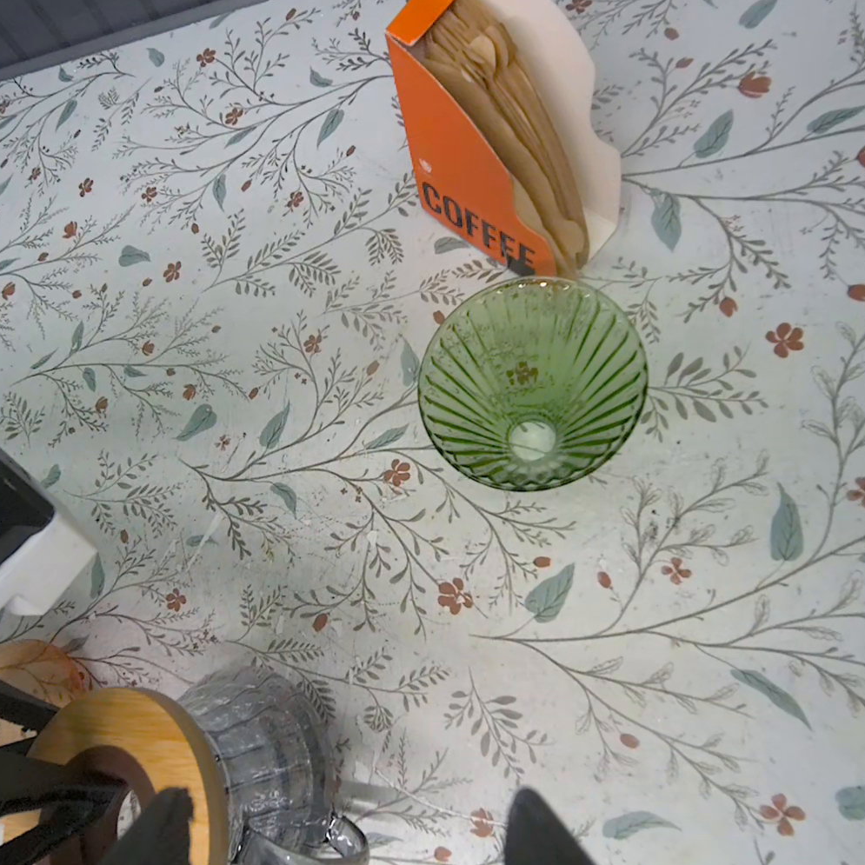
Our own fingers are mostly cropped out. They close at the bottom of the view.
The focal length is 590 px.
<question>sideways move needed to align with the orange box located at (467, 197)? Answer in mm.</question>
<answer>72 right</answer>
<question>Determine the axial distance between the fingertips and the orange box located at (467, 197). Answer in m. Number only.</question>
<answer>0.306</answer>
